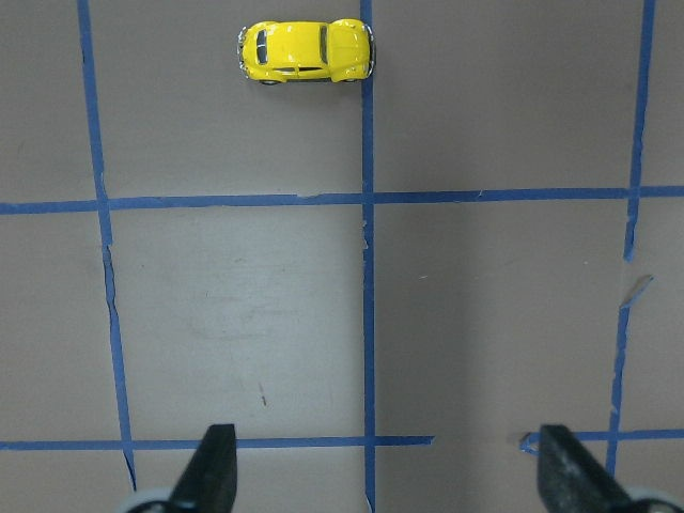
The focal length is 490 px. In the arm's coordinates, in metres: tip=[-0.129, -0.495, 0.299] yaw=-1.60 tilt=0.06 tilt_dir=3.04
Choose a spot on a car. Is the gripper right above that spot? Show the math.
Car: at (306, 51)
Where the gripper would land: (359, 265)
Error right in the picture ≈ -0.043 m
Error up in the picture ≈ 0.182 m
Picture right, in the arm's axes = (cos(yaw), sin(yaw)) = (cos(-1.60), sin(-1.60)) = (-0.029, -1.000)
Picture up, in the arm's axes = (-sin(yaw), cos(yaw)) = (1.000, -0.029)
Move = error right × picture right + error up × picture up = -0.043 × (-0.029, -1.000) + 0.182 × (1.000, -0.029) = (0.183, 0.038) m
Goal = tip + move = (-0.129, -0.495) + (0.183, 0.038) = (0.054, -0.457) m
Length of the move = √(0.183² + 0.038²) = 0.187 m
Lined up (within 0.02 m)? 0.187 ≥ 0.02, so no
